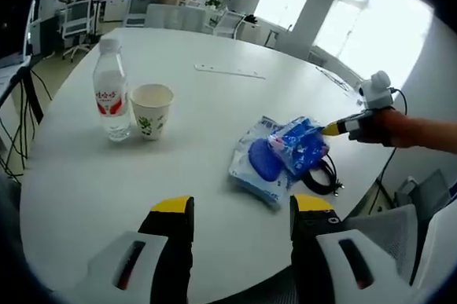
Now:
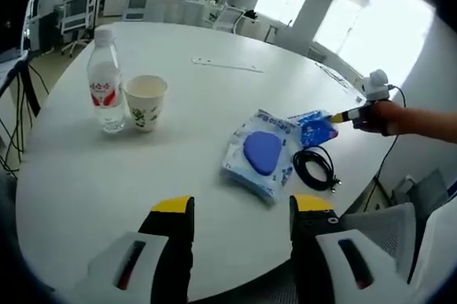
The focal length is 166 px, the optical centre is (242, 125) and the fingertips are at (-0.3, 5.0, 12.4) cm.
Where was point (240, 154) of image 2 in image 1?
[245, 161]
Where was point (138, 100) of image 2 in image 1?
[145, 109]
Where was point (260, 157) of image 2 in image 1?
[265, 163]
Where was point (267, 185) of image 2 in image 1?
[272, 191]
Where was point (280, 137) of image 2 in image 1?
[283, 144]
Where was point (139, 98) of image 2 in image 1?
[146, 107]
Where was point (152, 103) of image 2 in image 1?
[159, 112]
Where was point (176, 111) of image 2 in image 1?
[181, 119]
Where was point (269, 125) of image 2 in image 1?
[272, 131]
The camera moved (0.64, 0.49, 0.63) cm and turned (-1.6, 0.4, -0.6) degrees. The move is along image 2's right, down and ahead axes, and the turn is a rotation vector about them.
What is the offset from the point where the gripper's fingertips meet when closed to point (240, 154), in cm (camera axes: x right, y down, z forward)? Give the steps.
Match in image 1: (245, 161)
Lens distortion: small
With the camera's turn undone = (245, 161) rotated by (1.6, -0.4, 0.6) degrees = (243, 156)
Disparity in x = 243 - 240 = 3 px, too small to triangulate
Depth: about 28.8 cm
Right of the camera = (x - centre x) * depth / focal length = (240 - 242) * 28.8 / 166 = -0.3 cm
Down from the camera = (y - centre y) * depth / focal length = (154 - 125) * 28.8 / 166 = 5.0 cm
From the fingertips = (right, down, depth) - fingertips = (-0.3, 5.0, 28.8) - (-0.3, 5.0, 12.4) = (0.0, 0.0, 16.4) cm
Would the fingertips close on that exact spot? no
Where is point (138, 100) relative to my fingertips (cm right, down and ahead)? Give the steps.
Match in image 1: (145, 109)
Lens distortion: too large to triangulate
Depth: about 20.6 cm
Right of the camera: about -15.1 cm
Down from the camera: about -3.6 cm
From the fingertips = (right, down, depth) - fingertips = (-15.1, -3.6, 20.6) - (-0.3, 5.0, 12.4) = (-14.8, -8.6, 8.2) cm
Would the fingertips close on that exact spot? no
